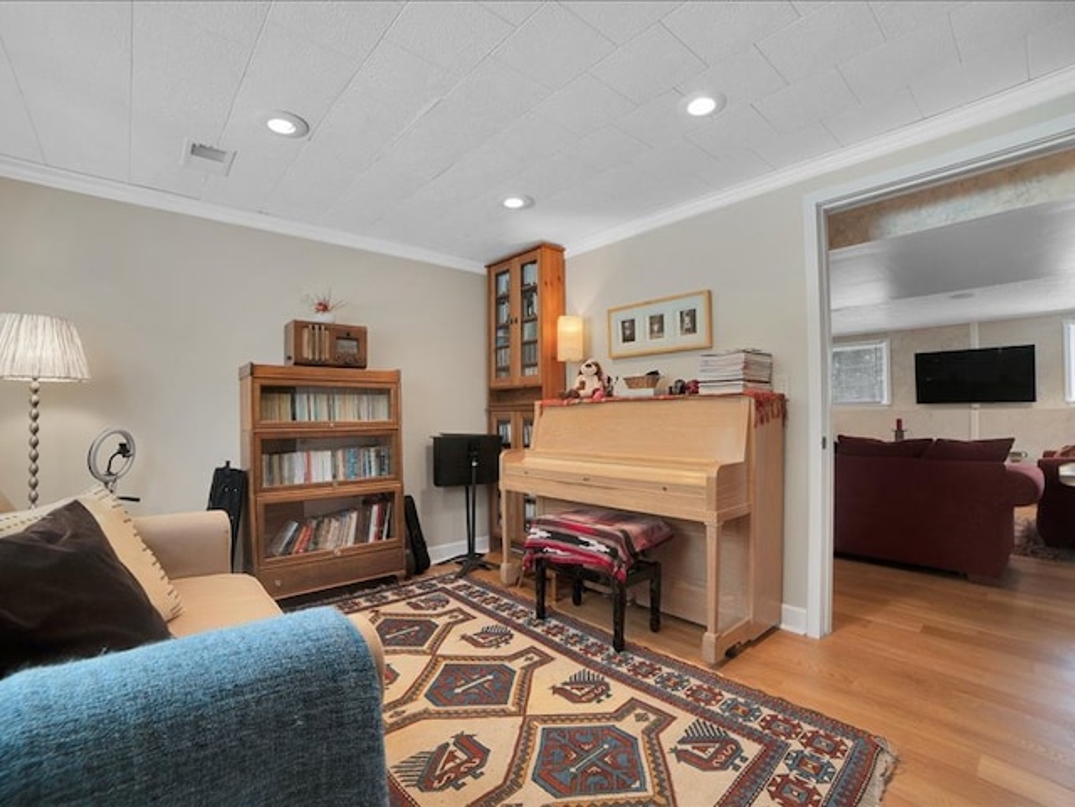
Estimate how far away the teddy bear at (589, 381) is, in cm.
333.8
